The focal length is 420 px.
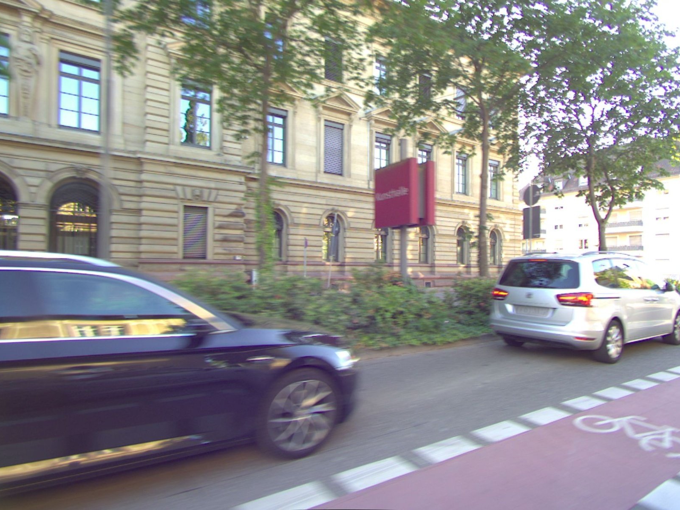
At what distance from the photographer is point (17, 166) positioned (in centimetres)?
1469

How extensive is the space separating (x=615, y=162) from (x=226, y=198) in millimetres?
15818

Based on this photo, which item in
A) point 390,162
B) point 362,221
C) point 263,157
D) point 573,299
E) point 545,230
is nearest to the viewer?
point 573,299

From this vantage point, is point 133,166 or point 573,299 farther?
point 133,166

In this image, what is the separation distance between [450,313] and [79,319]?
7727 mm

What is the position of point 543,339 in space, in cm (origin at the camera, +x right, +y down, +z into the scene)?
(320, 128, 649)

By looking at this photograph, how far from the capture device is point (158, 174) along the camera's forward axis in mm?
16835

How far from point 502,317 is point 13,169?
644 inches

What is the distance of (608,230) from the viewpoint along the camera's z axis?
4972cm

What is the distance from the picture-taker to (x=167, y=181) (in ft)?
56.2

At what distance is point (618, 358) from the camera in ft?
22.2

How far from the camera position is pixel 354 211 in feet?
76.4

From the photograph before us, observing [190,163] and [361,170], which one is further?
[361,170]

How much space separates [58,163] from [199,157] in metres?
4.91

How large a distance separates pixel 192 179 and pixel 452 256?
17201 millimetres

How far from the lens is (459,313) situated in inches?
372

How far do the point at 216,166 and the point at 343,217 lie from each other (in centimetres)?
756

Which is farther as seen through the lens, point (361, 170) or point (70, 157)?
point (361, 170)

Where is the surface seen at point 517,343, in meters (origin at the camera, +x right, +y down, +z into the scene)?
(3.36, 1.60, 7.82)

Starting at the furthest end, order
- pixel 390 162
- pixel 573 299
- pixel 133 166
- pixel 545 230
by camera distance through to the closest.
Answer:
pixel 545 230 → pixel 133 166 → pixel 390 162 → pixel 573 299

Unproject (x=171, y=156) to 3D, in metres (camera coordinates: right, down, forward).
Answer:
(-6.73, -3.81, 16.90)

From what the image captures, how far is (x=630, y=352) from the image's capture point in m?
7.12

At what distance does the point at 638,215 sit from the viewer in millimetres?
46802
